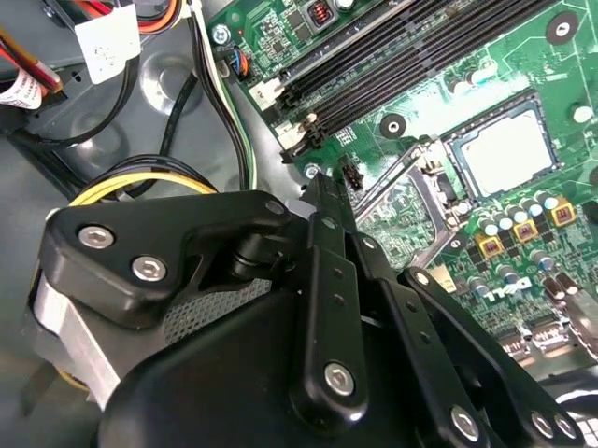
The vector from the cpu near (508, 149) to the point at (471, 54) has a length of 4.6 cm.
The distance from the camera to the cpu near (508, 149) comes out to 16.6 cm.
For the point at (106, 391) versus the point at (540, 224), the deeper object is the point at (540, 224).
